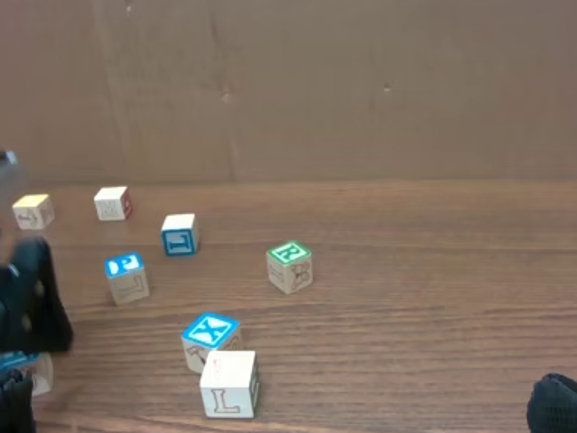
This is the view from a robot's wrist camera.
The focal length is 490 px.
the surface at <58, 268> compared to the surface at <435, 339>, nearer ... The surface at <435, 339>.
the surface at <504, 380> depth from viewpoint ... 31.7 cm.
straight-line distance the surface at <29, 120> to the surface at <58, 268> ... 27.4 cm.
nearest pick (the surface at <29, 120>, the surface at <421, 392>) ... The surface at <421, 392>.
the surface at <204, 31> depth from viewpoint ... 56.8 cm.
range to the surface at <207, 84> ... 59.6 cm.
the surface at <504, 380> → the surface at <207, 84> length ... 45.4 cm.
